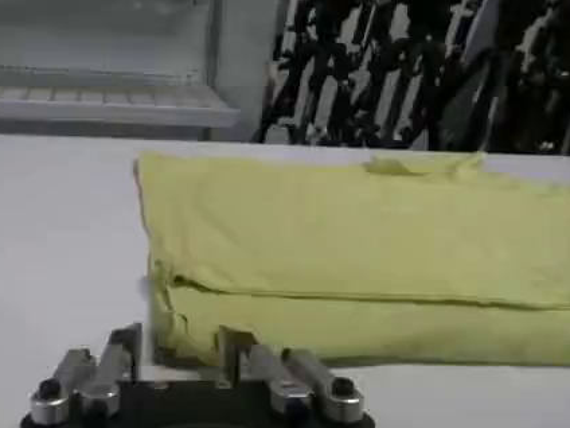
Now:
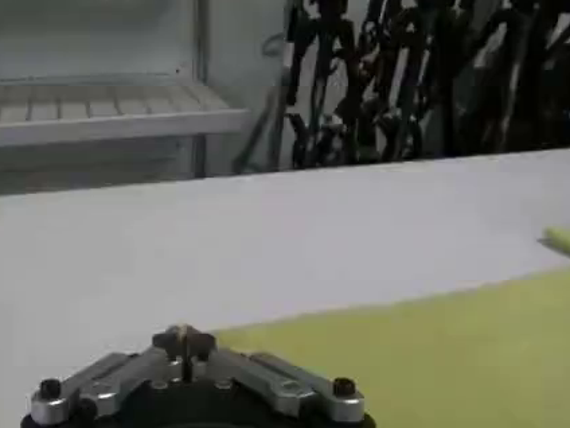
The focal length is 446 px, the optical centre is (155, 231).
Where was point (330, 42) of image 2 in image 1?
[324, 61]
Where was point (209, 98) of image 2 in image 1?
[211, 99]
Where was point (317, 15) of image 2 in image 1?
[315, 36]
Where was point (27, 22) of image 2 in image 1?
[61, 20]
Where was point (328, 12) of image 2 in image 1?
[323, 35]
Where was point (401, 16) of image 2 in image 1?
[394, 45]
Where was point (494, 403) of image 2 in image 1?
[317, 256]
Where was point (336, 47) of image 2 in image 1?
[330, 66]
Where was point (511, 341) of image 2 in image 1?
[349, 235]
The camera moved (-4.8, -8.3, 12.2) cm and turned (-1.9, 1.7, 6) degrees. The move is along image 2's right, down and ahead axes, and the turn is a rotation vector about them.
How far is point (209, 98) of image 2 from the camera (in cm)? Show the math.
Match in image 1: (211, 99)
Lens distortion: small
Without the rotation = (211, 99) rotated by (1.9, -1.7, -6) degrees = (183, 79)
Shift in x = 183 − 209 = -26 px
Pixels from centre = 183 − 155 = 28 px
Depth = (focal length × move right − pixels from centre × move ahead) / shift = (446 × (-4.8) − 28 × 12.2) / (-26) = (-2140.8 − 341.6) / (-26) = -2482.4 / (-26) = 95.5 cm
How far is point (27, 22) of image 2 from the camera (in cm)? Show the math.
Match in image 1: (61, 20)
Lens distortion: small
Without the rotation = (61, 20) rotated by (1.9, -1.7, -6) degrees = (23, 12)
Shift in y = 12 − 22 = -10 px
Pixels from centre = 12 − 231 = -219 px
Depth = (focal length × move down − pixels from centre × move ahead) / shift = (446 × (-8.3) − (-219) × 12.2) / (-10) = (-3701.8 − (-2671.8)) / (-10) = -1030 / (-10) = 103.0 cm
